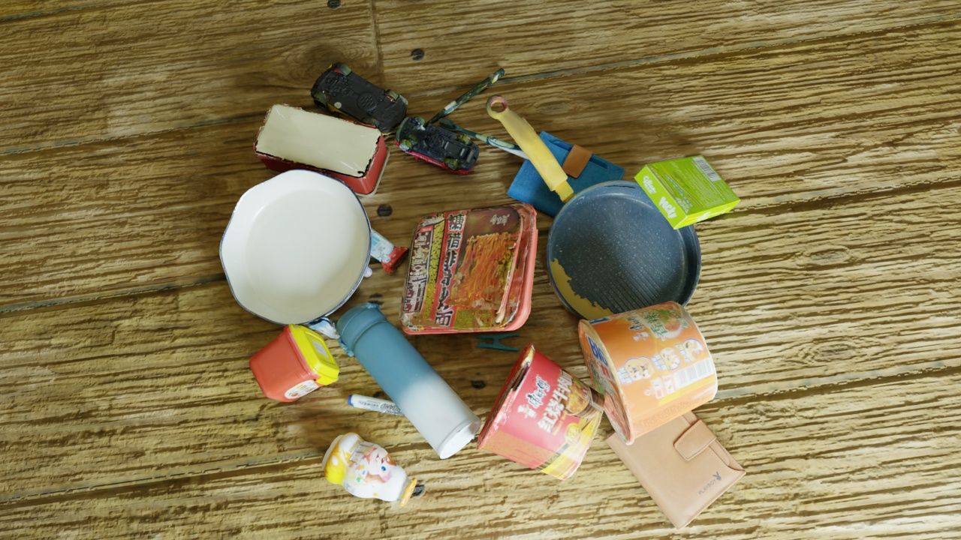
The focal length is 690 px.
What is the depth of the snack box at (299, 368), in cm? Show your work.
Opposite edges: (257, 381), (326, 344)
Real span across the view ≈ 9.7 cm
Apparent span = √((326 − 257)² + (381 − 344)²) = 78 px
Depth = focal length × real span / apparent span = 690 × 9.7 / 78 = 85.8 cm
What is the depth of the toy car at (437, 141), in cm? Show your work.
Opposite edges: (396, 129), (476, 161)
Real span across the view ≈ 12.0 cm
Apparent span = √((476 − 396)² + (161 − 129)²) = 86 px
Depth = focal length × real span / apparent span = 690 × 12.0 / 86 = 96.3 cm
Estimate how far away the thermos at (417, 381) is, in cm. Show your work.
Opposite edges: (347, 312), (466, 445)
Real span across the view ≈ 21.8 cm
Apparent span = √((466 − 347)² + (445 − 312)²) = 178 px
Depth = focal length × real span / apparent span = 690 × 21.8 / 178 = 84.5 cm
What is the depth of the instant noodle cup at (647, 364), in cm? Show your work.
Opposite edges: (579, 320), (632, 443)
Real span across the view ≈ 15.4 cm
Apparent span = √((632 − 579)² + (443 − 320)²) = 134 px
Depth = focal length × real span / apparent span = 690 × 15.4 / 134 = 79.3 cm
